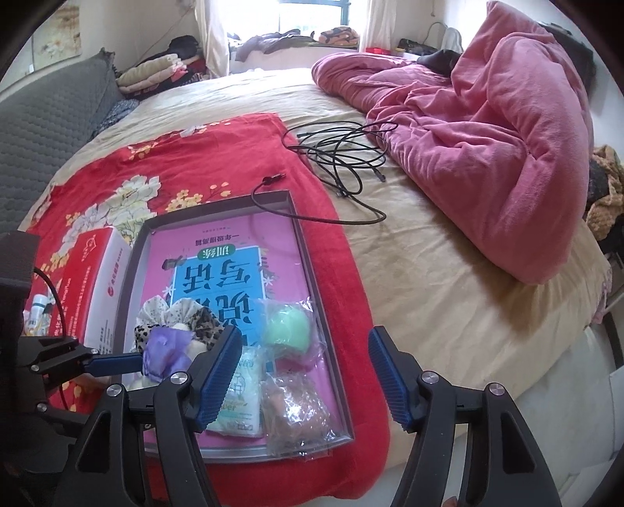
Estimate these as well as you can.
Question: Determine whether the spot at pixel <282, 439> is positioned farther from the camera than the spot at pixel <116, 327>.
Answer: no

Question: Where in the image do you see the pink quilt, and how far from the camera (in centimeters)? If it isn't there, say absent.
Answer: <487, 128>, 23 centimeters

